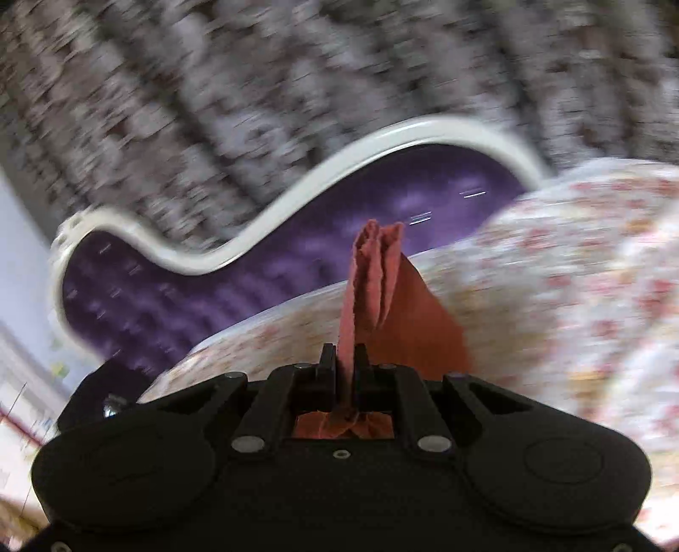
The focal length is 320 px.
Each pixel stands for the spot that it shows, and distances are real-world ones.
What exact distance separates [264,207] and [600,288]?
59.8 centimetres

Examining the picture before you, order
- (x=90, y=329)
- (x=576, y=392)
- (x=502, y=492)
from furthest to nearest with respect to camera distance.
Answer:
(x=90, y=329), (x=576, y=392), (x=502, y=492)

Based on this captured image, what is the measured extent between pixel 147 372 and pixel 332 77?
36.26 inches

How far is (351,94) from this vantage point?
0.461m

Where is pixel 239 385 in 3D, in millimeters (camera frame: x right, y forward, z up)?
(-29, 82, -29)

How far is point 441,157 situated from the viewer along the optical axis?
1.504 feet

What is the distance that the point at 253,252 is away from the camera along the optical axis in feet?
2.160

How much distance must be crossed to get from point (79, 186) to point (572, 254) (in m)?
1.187

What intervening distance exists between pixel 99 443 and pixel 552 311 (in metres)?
0.368

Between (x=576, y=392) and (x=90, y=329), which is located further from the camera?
(x=90, y=329)

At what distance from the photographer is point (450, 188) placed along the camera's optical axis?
1.548 feet

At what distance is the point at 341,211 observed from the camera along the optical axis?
54.0cm

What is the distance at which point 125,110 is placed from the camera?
51.1 centimetres

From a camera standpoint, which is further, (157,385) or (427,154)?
(157,385)

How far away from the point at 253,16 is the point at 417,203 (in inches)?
16.70

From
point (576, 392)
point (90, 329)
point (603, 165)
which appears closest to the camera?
point (576, 392)

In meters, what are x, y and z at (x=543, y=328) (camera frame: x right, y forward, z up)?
(0.210, 0.283, -0.049)

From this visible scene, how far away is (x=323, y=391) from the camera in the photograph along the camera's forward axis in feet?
0.300

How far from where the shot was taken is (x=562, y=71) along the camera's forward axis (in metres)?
0.328

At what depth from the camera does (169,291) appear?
76.1 centimetres

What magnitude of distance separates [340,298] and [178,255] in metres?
0.475

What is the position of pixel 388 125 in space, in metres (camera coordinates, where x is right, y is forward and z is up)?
(0.075, 0.476, 0.256)

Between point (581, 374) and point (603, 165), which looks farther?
point (603, 165)
